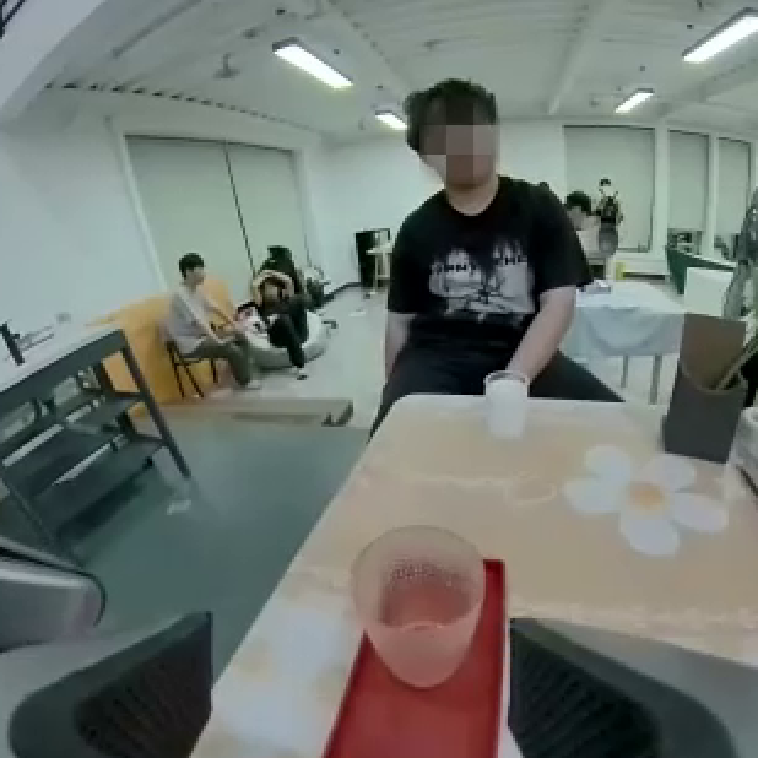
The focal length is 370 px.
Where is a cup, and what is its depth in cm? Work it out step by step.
Pixel: (506, 388)
Endpoints: (505, 371), (505, 437)
Size in pixels = 437 - 371 = 66 px
Actual size ≈ 8.5 cm
Distance from the camera = focal length * actual size / size in pixels = 370 * 8.5 / 66 = 47.7 cm
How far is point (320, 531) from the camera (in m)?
0.378
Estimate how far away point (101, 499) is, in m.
1.650
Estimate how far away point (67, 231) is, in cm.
216.9
